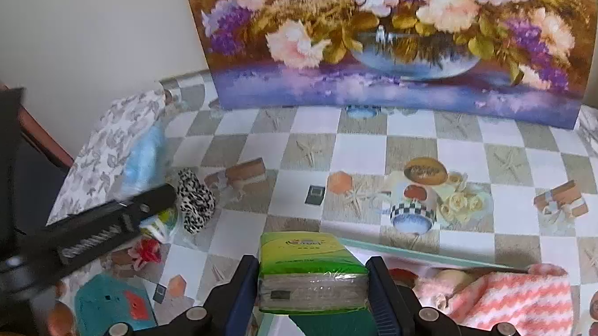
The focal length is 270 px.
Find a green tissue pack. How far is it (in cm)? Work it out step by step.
Position in the image: (307, 272)
Opposite edges: (259, 273), (367, 273)
Span in pixels = 367 − 259 = 108 px
Physical span ≈ 4.4 cm
Depth = focal length × physical span ÷ span in pixels = 270 × 4.4 ÷ 108 = 11.0 cm
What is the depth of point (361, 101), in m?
0.367
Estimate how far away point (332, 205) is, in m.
0.311
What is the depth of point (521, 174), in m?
0.266
